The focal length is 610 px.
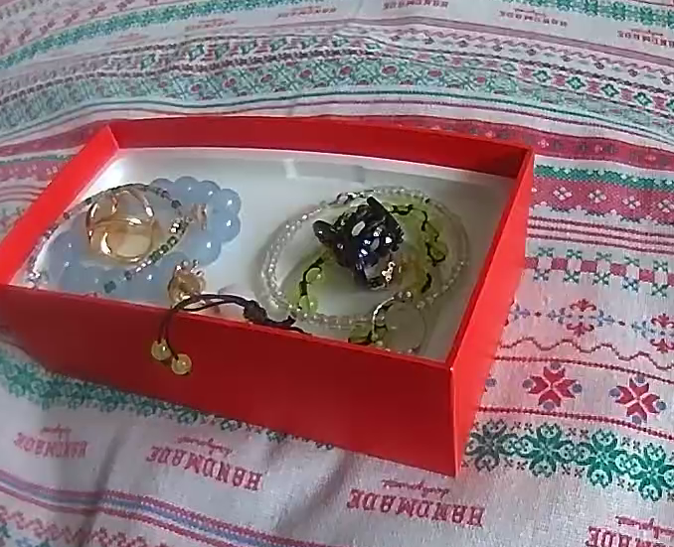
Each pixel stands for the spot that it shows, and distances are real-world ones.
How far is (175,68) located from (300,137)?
17.0 centimetres

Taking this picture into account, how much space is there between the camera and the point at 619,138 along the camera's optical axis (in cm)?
25.6

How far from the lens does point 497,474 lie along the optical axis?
17.0cm

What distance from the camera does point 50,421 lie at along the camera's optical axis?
221mm

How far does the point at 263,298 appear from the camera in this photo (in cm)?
19.0

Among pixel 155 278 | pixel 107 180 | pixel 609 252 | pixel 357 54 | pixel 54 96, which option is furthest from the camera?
pixel 54 96

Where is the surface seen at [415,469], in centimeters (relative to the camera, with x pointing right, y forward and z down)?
(2.3, 17.7, 5.9)

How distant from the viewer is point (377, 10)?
374 millimetres

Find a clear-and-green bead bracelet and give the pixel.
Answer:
[366, 263]

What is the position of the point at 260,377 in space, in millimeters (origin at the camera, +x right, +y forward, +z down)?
(-21, 170, 29)

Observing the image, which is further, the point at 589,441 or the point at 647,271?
the point at 647,271

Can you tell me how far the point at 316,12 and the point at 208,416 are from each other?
0.956 feet

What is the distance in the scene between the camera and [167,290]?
0.195 meters

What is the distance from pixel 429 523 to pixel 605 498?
0.053 metres

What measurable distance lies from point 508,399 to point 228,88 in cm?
23.5

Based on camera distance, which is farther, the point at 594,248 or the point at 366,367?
the point at 594,248

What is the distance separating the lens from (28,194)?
0.306 metres

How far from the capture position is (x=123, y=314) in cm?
17.4
